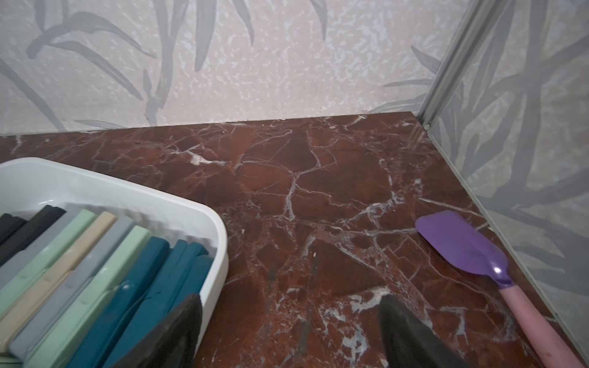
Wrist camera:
Question: Please estimate the fingertips' distance from the purple spatula. I need it in centimetres. Return JSON.
Answer: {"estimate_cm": 26.3}

Question: Quick one: fingertip distance to the white plastic storage box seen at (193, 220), in centimetres? Return JSON.
Answer: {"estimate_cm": 19.0}

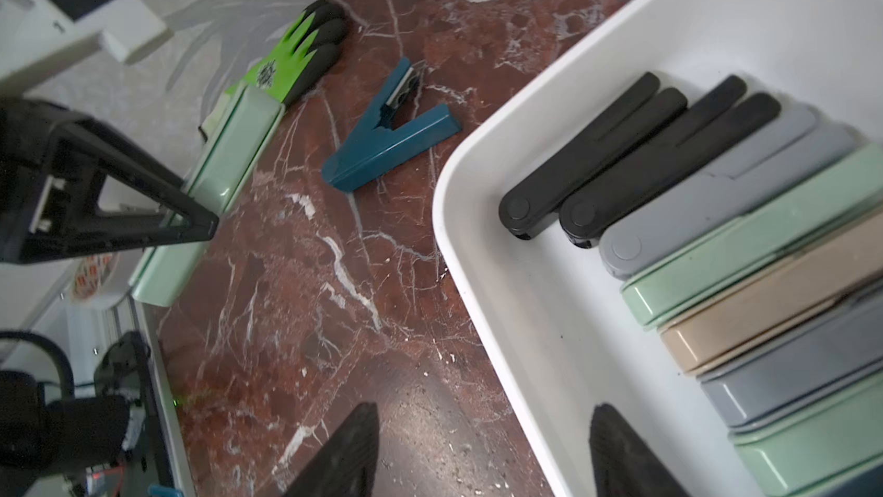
Question: Please estimate the fingertips' distance from the white plastic storage box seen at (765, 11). I need it in centimetres. Return JSON.
Answer: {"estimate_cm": 25.8}

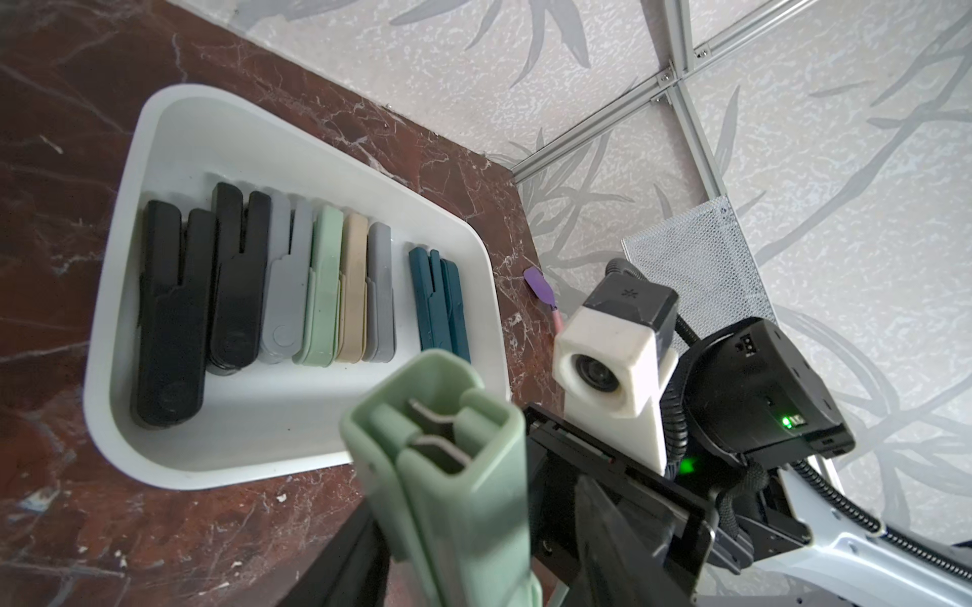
Question: Please estimate the fingertips' distance from the white storage box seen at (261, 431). I need it in centimetres. Return JSON.
Answer: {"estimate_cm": 24.5}

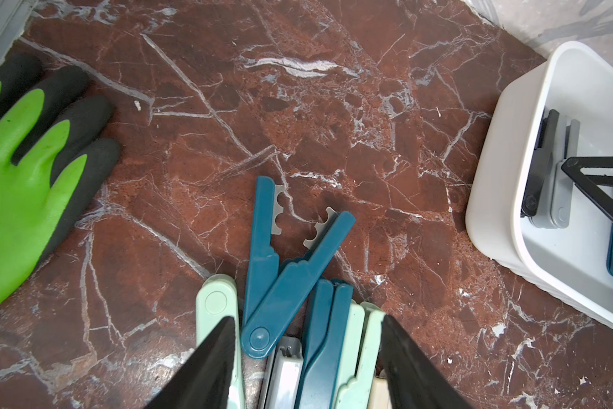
Question: Please estimate the fingertips' distance from the green glove. I need it in centimetres. Return JSON.
Answer: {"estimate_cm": 22.1}

